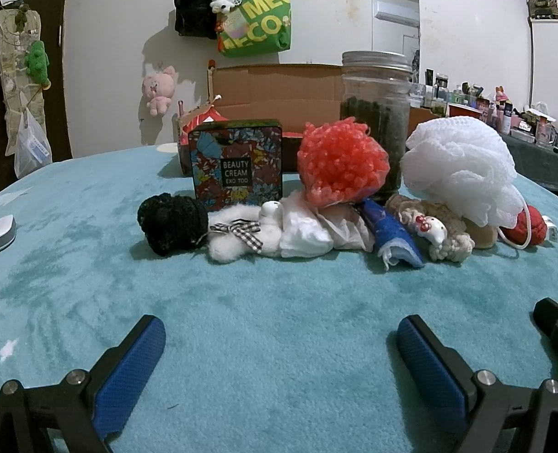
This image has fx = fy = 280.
Please determine how far apart the white bath puff near (460,170) and the teal blanket near (280,355) are. In centimetres, please. -> My estimate is 14.3 centimetres.
Which of the two, the spot at (347,364) or the cardboard box near (280,99), is further from the camera? -> The cardboard box near (280,99), I'd say.
Would you say the spot at (198,233) sits under 7.3 centimetres away from the camera? -> No.
Which has the lower depth value, the black pom near (171,223) or the patterned tin near (236,163)? -> The nearer one is the black pom.
distance from the checked bow near (250,238) to the spot at (433,235)? In centimetres, please. -> 10.5 centimetres or so.
Estimate the true distance between the black pom near (171,223) and the blue cloth near (394,237). In centimetres, please. -> About 12.2 centimetres apart.
